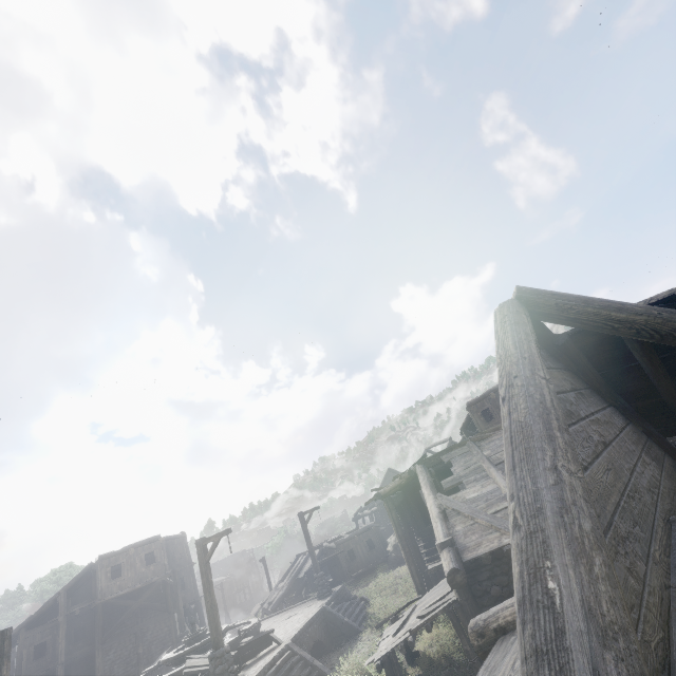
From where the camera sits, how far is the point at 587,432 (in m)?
3.78

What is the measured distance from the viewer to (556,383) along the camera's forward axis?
4.22 m

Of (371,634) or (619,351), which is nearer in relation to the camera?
(619,351)

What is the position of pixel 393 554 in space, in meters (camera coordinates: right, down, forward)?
(4.78, 18.63, 29.16)

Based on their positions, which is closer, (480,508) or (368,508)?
(480,508)

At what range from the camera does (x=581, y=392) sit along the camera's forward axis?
484 cm

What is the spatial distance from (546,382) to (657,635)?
166 cm

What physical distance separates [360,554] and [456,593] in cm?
2595

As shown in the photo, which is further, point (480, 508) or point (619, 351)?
point (480, 508)

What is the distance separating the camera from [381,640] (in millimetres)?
10773

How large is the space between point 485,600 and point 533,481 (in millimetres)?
10240

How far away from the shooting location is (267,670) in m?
12.1

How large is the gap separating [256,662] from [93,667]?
1037 inches

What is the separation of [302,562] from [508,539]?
30.4 metres

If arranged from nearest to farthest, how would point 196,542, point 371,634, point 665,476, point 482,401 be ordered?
1. point 665,476
2. point 196,542
3. point 371,634
4. point 482,401

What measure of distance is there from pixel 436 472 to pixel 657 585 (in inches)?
717

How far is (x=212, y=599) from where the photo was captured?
1248 cm

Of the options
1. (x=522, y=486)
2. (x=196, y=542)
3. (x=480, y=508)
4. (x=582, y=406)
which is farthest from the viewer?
(x=196, y=542)

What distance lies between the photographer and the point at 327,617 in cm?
1723

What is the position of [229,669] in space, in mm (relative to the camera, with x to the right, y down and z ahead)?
(-3689, 11282, 11516)

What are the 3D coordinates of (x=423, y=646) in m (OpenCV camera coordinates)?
(3.03, 11.00, 12.04)

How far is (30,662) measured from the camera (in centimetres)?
2503

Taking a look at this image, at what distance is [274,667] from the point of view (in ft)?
40.7
